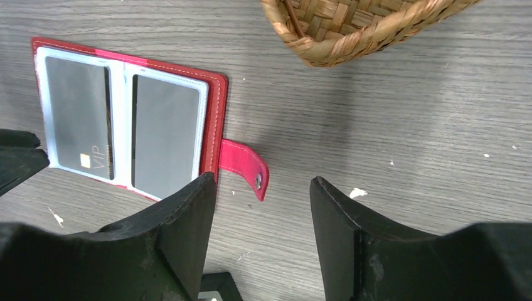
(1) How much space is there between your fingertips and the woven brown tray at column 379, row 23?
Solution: It's 0.095 m.
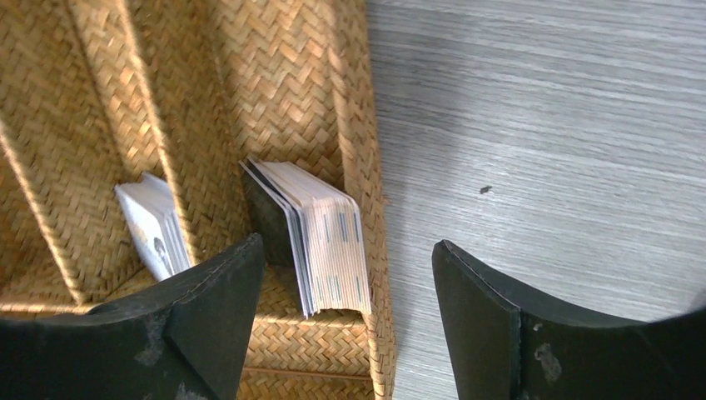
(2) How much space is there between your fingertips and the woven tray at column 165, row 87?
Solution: It's 0.107 m.
